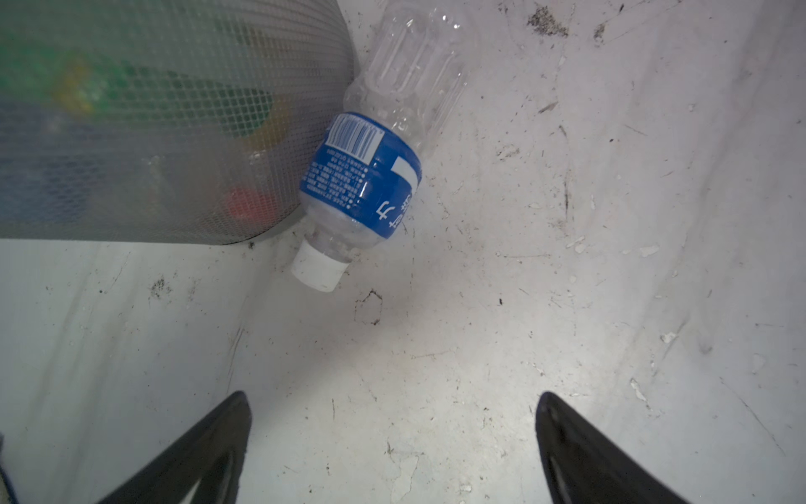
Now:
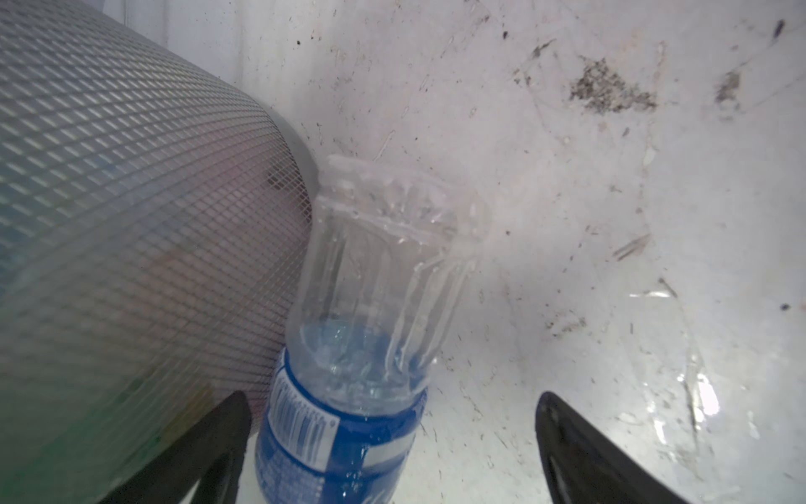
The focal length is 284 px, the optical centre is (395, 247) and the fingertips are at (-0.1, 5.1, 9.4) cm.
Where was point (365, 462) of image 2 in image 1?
[393, 167]
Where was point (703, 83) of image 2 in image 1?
[589, 27]
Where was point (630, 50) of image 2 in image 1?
[559, 4]
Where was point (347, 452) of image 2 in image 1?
[385, 155]
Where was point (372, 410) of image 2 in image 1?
[402, 137]
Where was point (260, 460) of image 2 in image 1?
[316, 168]
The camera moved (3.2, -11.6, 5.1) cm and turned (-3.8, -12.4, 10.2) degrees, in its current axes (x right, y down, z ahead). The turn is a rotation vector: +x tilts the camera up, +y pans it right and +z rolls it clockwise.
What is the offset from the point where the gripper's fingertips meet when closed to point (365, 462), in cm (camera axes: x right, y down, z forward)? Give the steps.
Same point in image 1: (393, 167)
Lens distortion: small
Corrected for the turn = (393, 167) rotated by (3.8, 12.4, -10.2) degrees = (439, 141)
Shift in y = 141 - 462 = -321 px
Pixels from centre = 141 - 247 = -106 px
Depth = (focal length · move down - pixels from centre · move ahead) / shift = (284 · (-11.6) - (-106) · 5.1) / (-321) = (-3294.4 - (-540.6)) / (-321) = -2753.8 / (-321) = 8.6 cm
Right of the camera ≈ -0.9 cm
Down from the camera ≈ 6.1 cm
From the fingertips = (right, down, depth) - fingertips = (-0.9, 6.1, 8.6) - (-0.1, 5.1, 9.4) = (-0.8, 1.0, -0.8) cm
Would closing now pinch that exact spot? yes
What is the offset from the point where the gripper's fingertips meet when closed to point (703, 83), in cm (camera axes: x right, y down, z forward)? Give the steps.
Same point in image 1: (589, 27)
Lens distortion: small
Corrected for the turn = (589, 27) rotated by (3.8, 12.4, -10.2) degrees = (655, -99)
Shift in y = -99 - 83 = -182 px
Pixels from centre = -99 - 247 = -346 px
Depth = (focal length · move down - pixels from centre · move ahead) / shift = (284 · (-11.6) - (-346) · 5.1) / (-182) = (-3294.4 - (-1764.6)) / (-182) = -1529.8 / (-182) = 8.4 cm
Right of the camera ≈ 9.2 cm
Down from the camera ≈ -4.5 cm
From the fingertips = (right, down, depth) - fingertips = (9.2, -4.5, 8.4) - (-0.1, 5.1, 9.4) = (9.3, -9.6, -1.0) cm
Would closing now pinch that exact spot? no
